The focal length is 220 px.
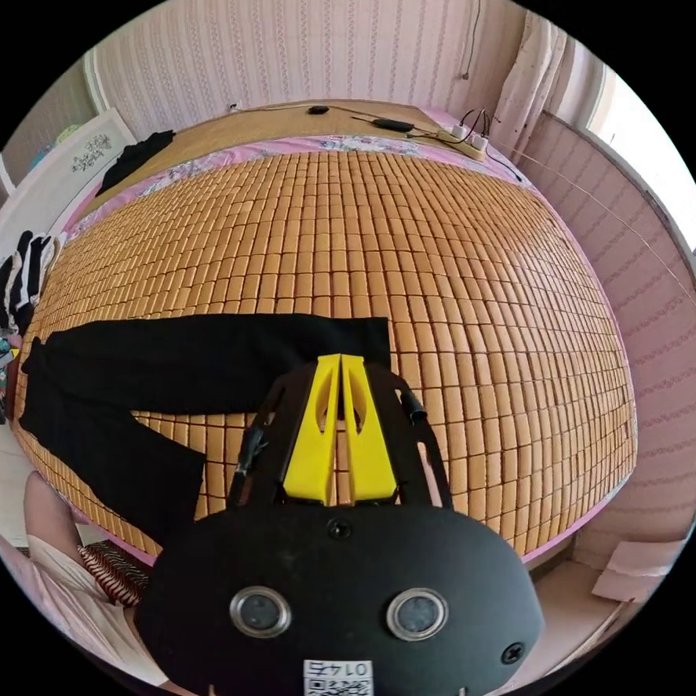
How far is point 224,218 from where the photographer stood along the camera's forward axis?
35.1cm

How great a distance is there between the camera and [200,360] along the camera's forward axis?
24.3 cm

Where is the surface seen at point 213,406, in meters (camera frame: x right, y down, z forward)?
(-0.157, 0.068, 0.225)

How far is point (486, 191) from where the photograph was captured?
440mm

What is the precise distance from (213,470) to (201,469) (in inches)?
0.59

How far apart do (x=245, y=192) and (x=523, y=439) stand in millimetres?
663

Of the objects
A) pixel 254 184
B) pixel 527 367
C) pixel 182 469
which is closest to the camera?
pixel 182 469

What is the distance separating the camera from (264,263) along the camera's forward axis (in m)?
0.309

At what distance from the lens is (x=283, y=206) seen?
360 millimetres

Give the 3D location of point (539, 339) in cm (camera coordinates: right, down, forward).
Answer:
(31.1, -1.7, 28.0)

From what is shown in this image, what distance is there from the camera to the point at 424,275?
1.003ft

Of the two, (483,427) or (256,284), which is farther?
(256,284)

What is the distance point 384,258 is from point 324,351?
0.170m

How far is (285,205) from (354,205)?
130mm

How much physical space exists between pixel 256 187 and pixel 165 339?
37.2 centimetres

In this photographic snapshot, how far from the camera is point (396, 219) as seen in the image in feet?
1.154

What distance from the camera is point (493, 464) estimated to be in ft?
0.700

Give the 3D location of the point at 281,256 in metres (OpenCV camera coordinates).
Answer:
(-0.102, -0.141, 0.315)

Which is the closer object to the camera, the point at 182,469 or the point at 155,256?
the point at 182,469

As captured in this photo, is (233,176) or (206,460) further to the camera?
(233,176)

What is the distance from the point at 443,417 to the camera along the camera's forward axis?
0.768ft

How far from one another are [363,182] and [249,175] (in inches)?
11.30

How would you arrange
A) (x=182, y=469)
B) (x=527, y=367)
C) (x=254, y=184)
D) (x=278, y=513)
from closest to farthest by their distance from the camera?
(x=278, y=513) < (x=182, y=469) < (x=527, y=367) < (x=254, y=184)
